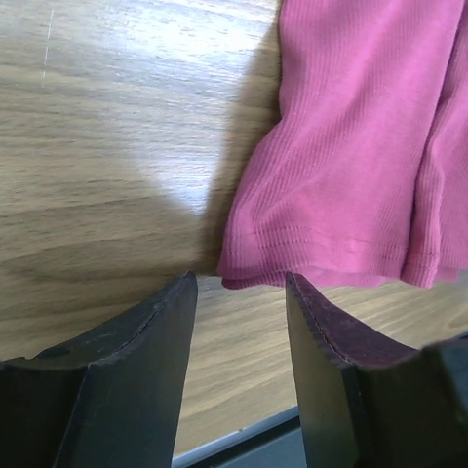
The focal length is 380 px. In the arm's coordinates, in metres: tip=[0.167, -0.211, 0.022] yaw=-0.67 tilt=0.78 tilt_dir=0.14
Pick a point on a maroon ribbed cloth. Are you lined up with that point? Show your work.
Maroon ribbed cloth: at (360, 192)
Going straight down, the gripper lands at: (236, 278)
Offset right in the image ≈ 0.068 m
Offset up in the image ≈ 0.026 m
Image right, in the arm's axes = (cos(yaw), sin(yaw)) = (cos(-0.67), sin(-0.67)) = (0.784, -0.621)
Image up, in the arm's axes = (-sin(yaw), cos(yaw)) = (0.621, 0.784)
Move = offset right × image right + offset up × image up = 0.068 × (0.784, -0.621) + 0.026 × (0.621, 0.784) = (0.069, -0.022) m
Target = tip + move = (0.167, -0.211) + (0.069, -0.022) = (0.236, -0.233) m
Length of the move = √(0.069² + (-0.022)²) = 0.072 m
Lined up (within 0.02 m)? 0.072 ≥ 0.02, so no
